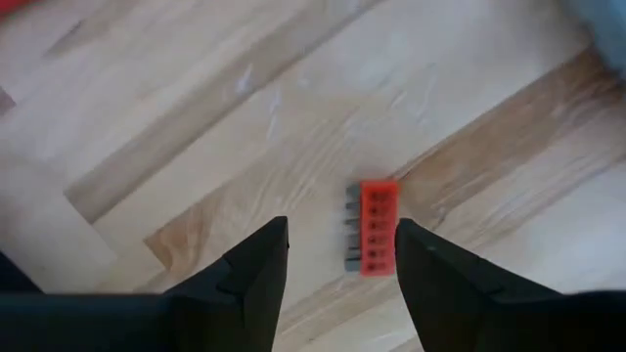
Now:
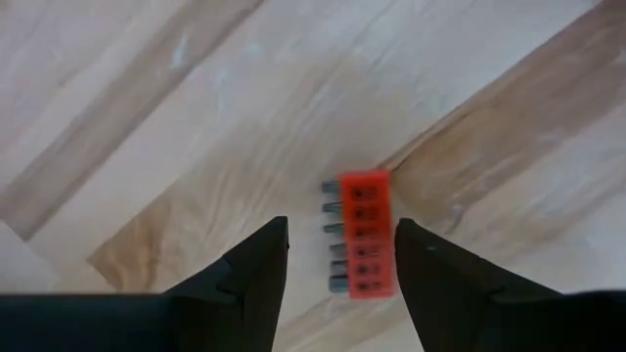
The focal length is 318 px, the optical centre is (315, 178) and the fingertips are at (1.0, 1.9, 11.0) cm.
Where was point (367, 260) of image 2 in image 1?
[376, 246]
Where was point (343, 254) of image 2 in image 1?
[358, 242]
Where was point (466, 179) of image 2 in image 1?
[449, 189]
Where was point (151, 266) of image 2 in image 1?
[198, 249]
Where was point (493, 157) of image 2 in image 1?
[469, 175]
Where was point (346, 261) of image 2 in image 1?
[360, 247]
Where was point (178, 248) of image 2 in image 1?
[223, 235]
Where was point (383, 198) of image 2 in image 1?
[392, 201]
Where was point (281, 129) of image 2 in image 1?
[318, 144]
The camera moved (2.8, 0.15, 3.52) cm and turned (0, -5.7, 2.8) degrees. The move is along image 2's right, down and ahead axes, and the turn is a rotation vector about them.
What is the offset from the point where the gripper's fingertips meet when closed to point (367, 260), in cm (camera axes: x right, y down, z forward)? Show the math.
In image 1: (376, 246)
Lens distortion: small
Without the rotation = (376, 246) rotated by (0, 5.7, -2.8) degrees = (413, 244)
Disparity in x = 413 − 367 = 46 px
Pixels from centre = 413 − 315 = 98 px
Depth = (focal length × move right − pixels from centre × move ahead) ÷ disparity = (318 × 2.8 − 98 × 3.52) ÷ 46 = (890.4 − 344.96) ÷ 46 = 545.44 ÷ 46 = 11.9 cm
Right of the camera = (x − centre x) × depth ÷ focal length = (367 − 315) × 11.9 ÷ 318 = 1.9 cm
Down from the camera = (y − centre y) × depth ÷ focal length = (260 − 178) × 11.9 ÷ 318 = 3.1 cm
From the fingertips = (right, down, depth) − fingertips = (1.9, 3.1, 11.9) − (1.0, 1.9, 11.0) = (0.9, 1.2, 0.9) cm
Between the fingers? maybe
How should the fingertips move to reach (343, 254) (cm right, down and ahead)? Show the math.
In image 1: (358, 242)
Lens distortion: small
Without the rotation = (358, 242) rotated by (0, 5.7, -2.8) degrees = (394, 240)
Disparity in x = 394 − 343 = 51 px
Pixels from centre = 394 − 315 = 79 px
Depth = (focal length × move right − pixels from centre × move ahead) ÷ disparity = (318 × 2.8 − 79 × 3.52) ÷ 51 = (890.4 − 278.08) ÷ 51 = 612.32 ÷ 51 = 12.0 cm
Right of the camera = (x − centre x) × depth ÷ focal length = (343 − 315) × 12.0 ÷ 318 = 1.1 cm
Down from the camera = (y − centre y) × depth ÷ focal length = (254 − 178) × 12.0 ÷ 318 = 2.9 cm
From the fingertips = (right, down, depth) − fingertips = (1.1, 2.9, 12.0) − (1.0, 1.9, 11.0) = (0.1, 1.0, 1.0) cm
Between the fingers? maybe
